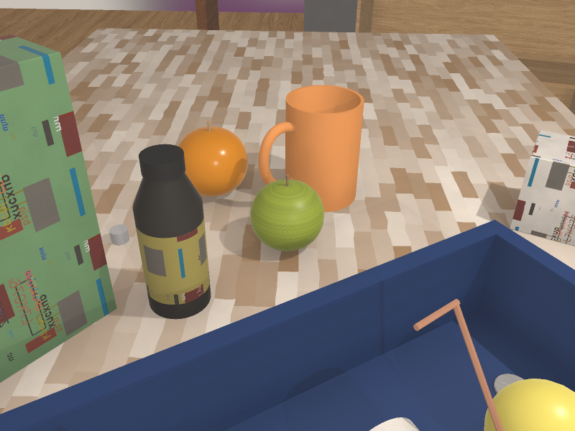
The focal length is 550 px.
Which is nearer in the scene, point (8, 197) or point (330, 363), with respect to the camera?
point (8, 197)

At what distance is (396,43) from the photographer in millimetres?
1030

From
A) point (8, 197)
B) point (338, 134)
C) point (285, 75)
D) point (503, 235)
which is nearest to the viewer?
point (8, 197)

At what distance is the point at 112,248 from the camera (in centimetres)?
49.6

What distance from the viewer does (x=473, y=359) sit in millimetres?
270

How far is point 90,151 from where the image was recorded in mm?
655

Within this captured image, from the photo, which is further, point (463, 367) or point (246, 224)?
point (246, 224)

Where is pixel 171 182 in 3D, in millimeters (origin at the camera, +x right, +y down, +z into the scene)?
(-78, -22, 371)

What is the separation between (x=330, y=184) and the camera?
0.532 m

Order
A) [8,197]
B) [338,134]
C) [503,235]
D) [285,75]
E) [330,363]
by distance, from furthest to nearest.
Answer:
1. [285,75]
2. [338,134]
3. [503,235]
4. [330,363]
5. [8,197]

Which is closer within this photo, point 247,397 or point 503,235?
point 247,397

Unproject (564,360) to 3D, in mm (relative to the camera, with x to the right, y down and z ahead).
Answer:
(185, 97, 369)

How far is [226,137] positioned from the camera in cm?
54.1

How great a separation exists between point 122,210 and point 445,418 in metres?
0.358

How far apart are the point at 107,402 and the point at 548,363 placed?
291mm

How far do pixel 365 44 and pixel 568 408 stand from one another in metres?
0.859

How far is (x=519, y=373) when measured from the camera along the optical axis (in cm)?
37.8

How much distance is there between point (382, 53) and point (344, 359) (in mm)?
731

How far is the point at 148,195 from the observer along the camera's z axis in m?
0.372

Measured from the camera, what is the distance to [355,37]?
1.059 meters

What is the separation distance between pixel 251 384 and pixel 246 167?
0.895 feet

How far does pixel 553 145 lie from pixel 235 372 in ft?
1.190

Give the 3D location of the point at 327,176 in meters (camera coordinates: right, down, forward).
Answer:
(0.038, -0.037, 0.526)
